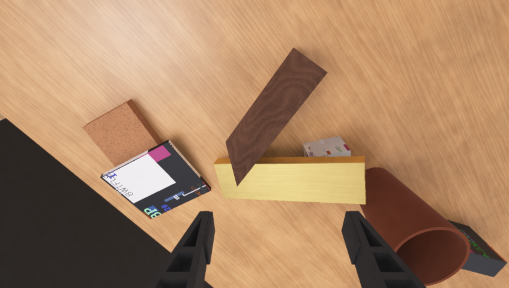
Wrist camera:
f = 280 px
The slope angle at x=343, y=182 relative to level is 21 degrees.
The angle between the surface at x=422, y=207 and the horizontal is 85 degrees.
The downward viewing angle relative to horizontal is 65 degrees.
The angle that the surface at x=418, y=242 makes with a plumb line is 5 degrees.
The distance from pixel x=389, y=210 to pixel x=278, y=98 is 5.7 inches.
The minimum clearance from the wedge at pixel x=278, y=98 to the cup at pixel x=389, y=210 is 5.1 inches.
